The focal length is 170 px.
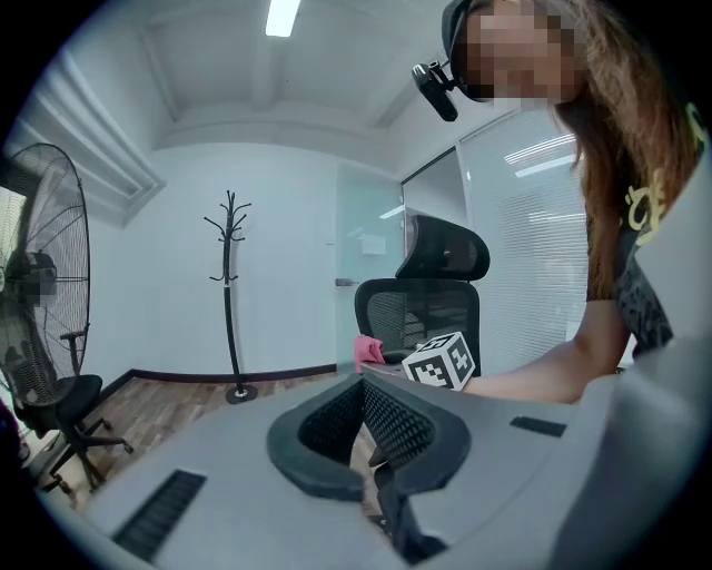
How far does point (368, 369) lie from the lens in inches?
11.87

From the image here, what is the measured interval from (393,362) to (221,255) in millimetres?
1687

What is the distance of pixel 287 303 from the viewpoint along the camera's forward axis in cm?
153.2

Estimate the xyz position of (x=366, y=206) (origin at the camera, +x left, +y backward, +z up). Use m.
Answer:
(-0.112, -1.782, 0.905)

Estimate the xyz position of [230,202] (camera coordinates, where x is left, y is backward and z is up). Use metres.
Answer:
(1.049, -1.122, 0.709)

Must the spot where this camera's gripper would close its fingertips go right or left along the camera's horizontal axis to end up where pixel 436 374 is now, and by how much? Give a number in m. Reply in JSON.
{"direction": "right", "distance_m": 0.104}

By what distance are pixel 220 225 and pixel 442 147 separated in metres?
2.284

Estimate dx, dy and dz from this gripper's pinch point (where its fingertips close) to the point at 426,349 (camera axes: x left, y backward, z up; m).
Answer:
(-0.099, -0.128, -0.042)

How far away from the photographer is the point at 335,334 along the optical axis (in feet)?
5.657

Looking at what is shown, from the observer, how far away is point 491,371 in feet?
3.362

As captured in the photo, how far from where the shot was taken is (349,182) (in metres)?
1.709

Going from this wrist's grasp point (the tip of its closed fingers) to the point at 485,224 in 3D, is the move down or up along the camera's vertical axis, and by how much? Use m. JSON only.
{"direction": "up", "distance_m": 0.540}

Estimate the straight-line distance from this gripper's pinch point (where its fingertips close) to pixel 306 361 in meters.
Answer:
1.752

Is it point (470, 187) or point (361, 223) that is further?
point (361, 223)

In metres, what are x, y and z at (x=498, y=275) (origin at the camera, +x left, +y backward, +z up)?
(-1.041, -1.012, 0.083)

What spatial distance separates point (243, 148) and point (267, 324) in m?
1.858

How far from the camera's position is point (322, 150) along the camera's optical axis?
5.248ft

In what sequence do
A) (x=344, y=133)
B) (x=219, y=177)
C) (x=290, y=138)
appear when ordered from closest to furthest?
(x=219, y=177)
(x=290, y=138)
(x=344, y=133)

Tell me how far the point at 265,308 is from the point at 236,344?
45.5 cm

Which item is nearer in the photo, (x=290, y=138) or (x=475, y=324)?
(x=475, y=324)

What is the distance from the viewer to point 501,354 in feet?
3.178

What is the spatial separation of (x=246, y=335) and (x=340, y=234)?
4.481 ft

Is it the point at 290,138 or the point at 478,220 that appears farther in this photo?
the point at 290,138

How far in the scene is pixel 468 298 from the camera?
0.591m

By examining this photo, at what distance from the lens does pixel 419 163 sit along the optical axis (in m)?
1.600

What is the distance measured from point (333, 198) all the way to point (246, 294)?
1.290 m

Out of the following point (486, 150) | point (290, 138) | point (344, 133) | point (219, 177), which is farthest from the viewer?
point (344, 133)
